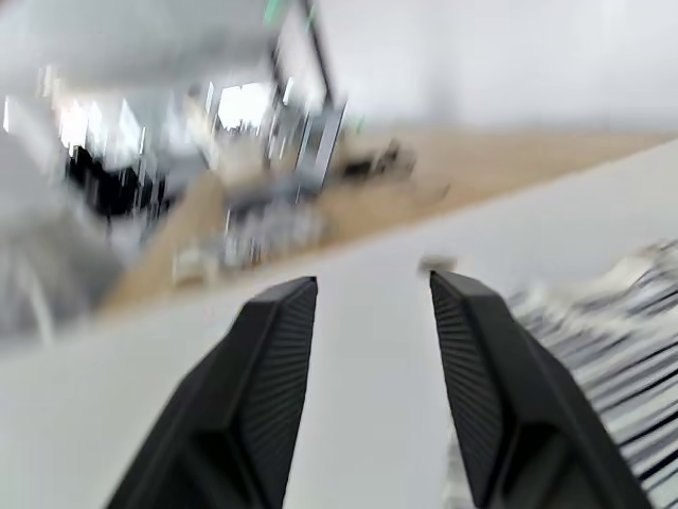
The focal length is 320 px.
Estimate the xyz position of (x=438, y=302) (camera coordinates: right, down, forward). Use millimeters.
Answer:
(24, 9, 90)

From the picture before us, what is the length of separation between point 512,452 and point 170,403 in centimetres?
6.0

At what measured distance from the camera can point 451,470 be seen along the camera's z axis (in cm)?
19.7

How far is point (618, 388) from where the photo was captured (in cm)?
22.4

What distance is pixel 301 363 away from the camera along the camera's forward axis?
8.2cm

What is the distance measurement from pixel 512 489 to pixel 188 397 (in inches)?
2.40

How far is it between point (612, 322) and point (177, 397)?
0.335m

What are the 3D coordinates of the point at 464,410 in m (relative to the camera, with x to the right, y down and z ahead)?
(0.025, 0.030, 0.070)

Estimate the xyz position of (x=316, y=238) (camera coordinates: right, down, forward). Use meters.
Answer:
(-0.062, -0.059, 0.557)

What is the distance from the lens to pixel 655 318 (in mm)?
272

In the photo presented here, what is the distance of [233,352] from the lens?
6.2cm

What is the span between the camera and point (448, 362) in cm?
8.1

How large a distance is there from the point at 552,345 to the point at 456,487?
0.145 metres

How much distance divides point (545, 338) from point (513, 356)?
9.98 inches

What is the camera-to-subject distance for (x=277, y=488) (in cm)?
6.6

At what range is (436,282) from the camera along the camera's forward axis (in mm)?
91

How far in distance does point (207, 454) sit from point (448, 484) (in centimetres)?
18.6

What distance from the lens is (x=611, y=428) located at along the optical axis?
0.202 metres
